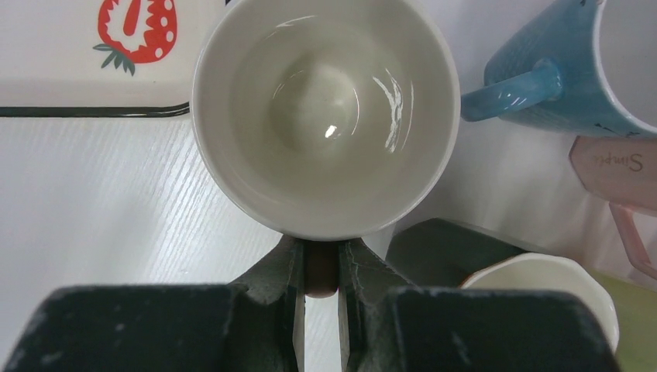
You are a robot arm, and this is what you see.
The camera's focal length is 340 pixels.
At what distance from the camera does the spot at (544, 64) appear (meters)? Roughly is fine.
roughly 0.16 m
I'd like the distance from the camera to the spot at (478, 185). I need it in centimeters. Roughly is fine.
roughly 24 cm
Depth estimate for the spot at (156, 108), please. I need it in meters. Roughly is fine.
roughly 0.20 m
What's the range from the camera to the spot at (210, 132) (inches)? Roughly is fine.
roughly 4 in
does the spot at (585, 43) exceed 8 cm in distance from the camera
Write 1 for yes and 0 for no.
1
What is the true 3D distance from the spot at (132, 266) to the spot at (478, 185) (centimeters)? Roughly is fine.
roughly 25 cm
